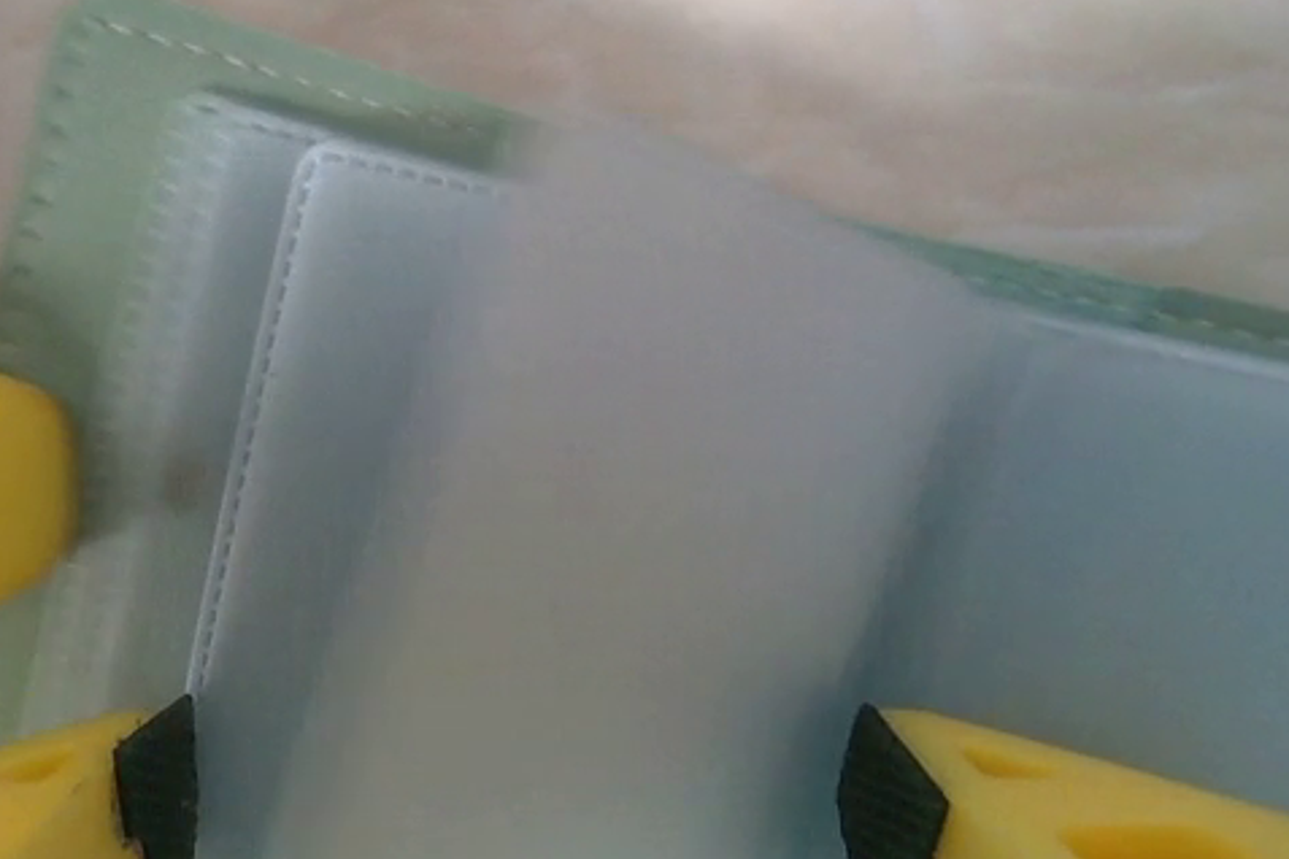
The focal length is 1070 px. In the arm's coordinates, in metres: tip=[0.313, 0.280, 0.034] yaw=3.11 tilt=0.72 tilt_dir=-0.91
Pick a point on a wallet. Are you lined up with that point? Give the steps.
Wallet: pixel (539, 465)
Going straight down, the gripper lands at: (525, 760)
Offset right in the picture ~ 0.003 m
Offset up in the picture ~ 0.026 m
Picture right, in the arm's axes = (cos(yaw), sin(yaw)) = (cos(3.11), sin(3.11)) = (-1.000, 0.032)
Picture up, in the arm's axes = (-sin(yaw), cos(yaw)) = (-0.032, -1.000)
Move = offset right * picture right + offset up * picture up = 0.003 * (-1.000, 0.032) + 0.026 * (-0.032, -1.000) = (-0.004, -0.026) m
New position = tip + move = (0.313, 0.280) + (-0.004, -0.026) = (0.309, 0.254) m
Distance to move = sqrt((-0.004)**2 + (-0.026)**2) = 0.026 m
Lined up (within 0.02 m)? 0.026 >= 0.02, so no
